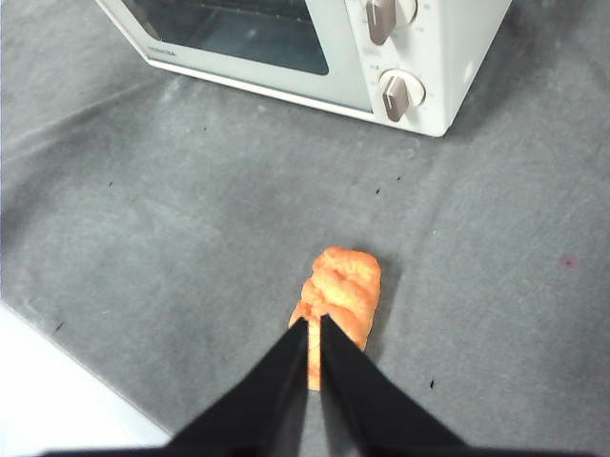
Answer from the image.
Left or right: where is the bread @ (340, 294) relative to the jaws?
right
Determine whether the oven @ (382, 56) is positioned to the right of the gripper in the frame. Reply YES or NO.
YES
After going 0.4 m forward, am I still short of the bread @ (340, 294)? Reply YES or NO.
NO
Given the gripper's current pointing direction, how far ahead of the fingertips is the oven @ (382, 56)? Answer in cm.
21.1 cm
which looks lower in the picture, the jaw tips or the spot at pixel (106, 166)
the jaw tips
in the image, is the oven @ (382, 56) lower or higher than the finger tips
higher
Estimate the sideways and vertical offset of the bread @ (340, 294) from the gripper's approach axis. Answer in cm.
right by 2.0 cm, down by 9.0 cm
